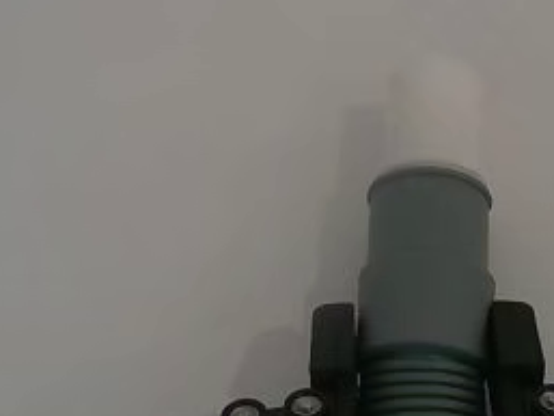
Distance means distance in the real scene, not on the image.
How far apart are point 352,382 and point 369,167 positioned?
0.06 meters

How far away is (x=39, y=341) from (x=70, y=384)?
0.040 ft

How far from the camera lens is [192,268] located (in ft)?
0.62

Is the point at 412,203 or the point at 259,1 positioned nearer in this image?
the point at 412,203

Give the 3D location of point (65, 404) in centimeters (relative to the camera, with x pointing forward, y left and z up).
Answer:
(17.6, 4.2, -4.0)

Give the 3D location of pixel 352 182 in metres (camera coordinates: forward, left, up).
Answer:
(0.194, -0.018, 0.006)

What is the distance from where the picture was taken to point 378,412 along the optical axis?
14.8 cm

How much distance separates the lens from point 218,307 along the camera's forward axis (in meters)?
0.18

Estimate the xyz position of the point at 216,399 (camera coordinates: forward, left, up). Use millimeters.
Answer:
(172, 12, -39)

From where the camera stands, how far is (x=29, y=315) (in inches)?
7.37

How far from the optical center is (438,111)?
175 millimetres

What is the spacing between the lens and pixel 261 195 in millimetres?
196

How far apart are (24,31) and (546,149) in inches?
5.36

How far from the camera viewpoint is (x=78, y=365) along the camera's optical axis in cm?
18.0

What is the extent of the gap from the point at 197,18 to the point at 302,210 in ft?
0.21

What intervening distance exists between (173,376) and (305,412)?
0.04 m

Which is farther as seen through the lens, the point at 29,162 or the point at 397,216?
the point at 29,162

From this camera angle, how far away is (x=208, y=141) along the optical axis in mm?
205

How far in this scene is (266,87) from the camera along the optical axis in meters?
0.21

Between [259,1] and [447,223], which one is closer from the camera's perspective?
[447,223]
